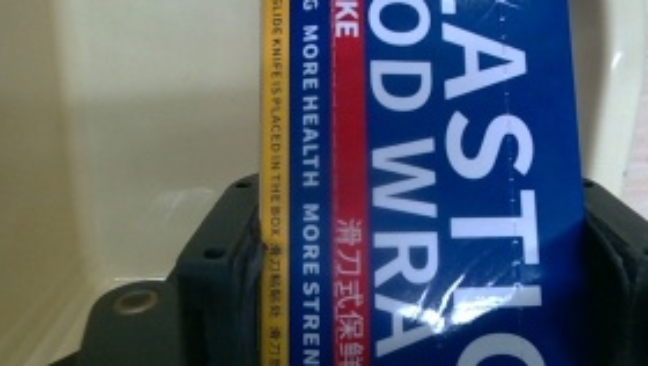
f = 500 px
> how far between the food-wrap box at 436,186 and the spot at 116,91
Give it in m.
0.19 meters
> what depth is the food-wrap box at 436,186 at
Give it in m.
0.08 meters
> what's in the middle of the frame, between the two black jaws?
a box of plastic food wrap
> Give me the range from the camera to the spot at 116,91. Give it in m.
0.23 meters
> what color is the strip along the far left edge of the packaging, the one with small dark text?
yellow-orange
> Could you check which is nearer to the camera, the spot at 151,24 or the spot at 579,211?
the spot at 579,211
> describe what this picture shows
A black gripper has its jaws on either side of a blue plastic food wrap box with red and yellow stripes, with a cream-colored surface behind it.
